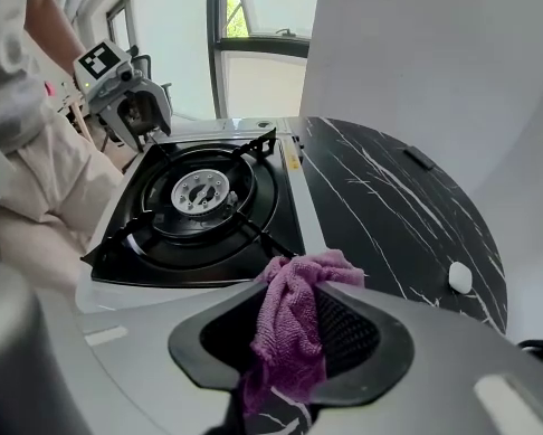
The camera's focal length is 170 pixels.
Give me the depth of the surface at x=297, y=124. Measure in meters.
0.458 m.
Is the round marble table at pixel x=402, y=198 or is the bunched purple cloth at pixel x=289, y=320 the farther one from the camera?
The round marble table.
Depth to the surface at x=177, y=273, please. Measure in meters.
0.139 m.
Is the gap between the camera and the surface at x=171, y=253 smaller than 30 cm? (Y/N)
Y.
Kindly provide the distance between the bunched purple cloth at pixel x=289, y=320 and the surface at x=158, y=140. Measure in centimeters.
32.5 cm.
